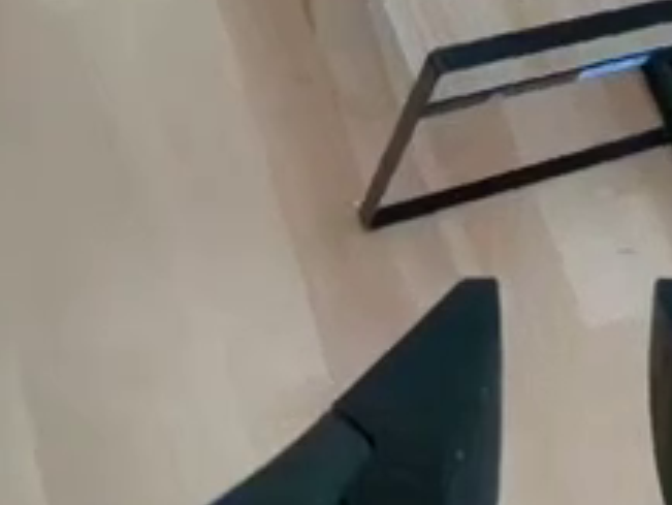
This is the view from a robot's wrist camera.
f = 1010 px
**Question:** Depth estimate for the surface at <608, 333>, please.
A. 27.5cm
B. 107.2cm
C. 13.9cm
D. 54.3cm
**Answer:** D. 54.3cm

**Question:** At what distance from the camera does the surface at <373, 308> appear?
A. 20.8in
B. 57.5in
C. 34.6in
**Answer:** A. 20.8in

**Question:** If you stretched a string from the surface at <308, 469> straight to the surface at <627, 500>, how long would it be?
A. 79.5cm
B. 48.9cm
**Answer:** B. 48.9cm

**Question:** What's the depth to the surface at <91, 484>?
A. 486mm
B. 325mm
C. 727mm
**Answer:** A. 486mm

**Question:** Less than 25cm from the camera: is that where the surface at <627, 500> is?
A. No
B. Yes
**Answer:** A. No

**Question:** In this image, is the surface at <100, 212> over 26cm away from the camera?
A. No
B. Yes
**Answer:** B. Yes

